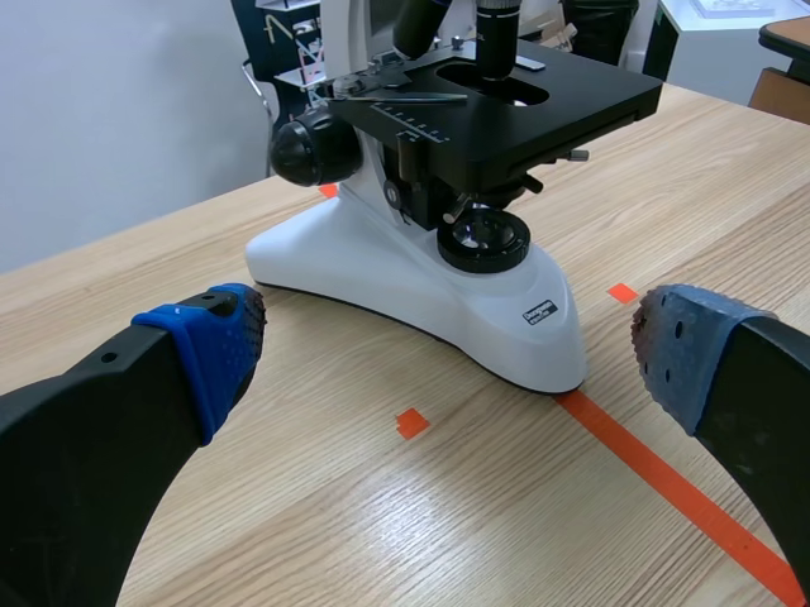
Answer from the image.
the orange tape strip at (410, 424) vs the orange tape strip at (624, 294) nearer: The orange tape strip at (410, 424)
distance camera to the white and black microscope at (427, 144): 0.233m
